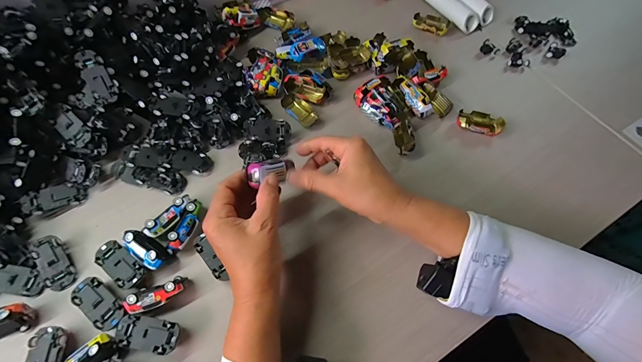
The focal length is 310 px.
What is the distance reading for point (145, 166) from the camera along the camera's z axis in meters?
0.392

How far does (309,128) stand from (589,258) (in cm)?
34.6

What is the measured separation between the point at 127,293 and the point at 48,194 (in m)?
0.170

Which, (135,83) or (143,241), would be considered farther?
(135,83)

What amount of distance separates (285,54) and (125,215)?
1.059 ft

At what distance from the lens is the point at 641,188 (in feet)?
1.290

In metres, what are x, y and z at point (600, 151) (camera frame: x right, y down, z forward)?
(0.384, -0.041, 0.420)

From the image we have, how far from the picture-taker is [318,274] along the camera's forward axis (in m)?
0.356

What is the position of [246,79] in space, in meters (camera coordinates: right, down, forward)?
(-0.109, -0.150, 0.451)

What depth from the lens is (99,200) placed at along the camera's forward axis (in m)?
0.389

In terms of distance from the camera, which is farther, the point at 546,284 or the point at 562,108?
the point at 562,108

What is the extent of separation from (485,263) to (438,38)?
39.6 cm

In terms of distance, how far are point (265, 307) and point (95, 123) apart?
0.321 metres

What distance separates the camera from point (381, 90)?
1.458 feet

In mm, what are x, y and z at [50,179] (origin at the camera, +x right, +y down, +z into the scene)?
(-344, -2, 390)

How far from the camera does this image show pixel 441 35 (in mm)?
519

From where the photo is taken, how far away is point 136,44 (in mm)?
402

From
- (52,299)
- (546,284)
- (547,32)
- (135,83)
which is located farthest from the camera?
(547,32)

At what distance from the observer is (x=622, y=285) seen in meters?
0.279

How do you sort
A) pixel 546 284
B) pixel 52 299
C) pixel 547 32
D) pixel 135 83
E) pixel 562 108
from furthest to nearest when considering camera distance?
pixel 547 32 > pixel 562 108 > pixel 135 83 > pixel 52 299 > pixel 546 284

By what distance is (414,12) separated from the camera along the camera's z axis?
1.760 feet

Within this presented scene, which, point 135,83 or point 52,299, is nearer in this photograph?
point 52,299

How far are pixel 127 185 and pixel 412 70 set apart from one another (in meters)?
0.424
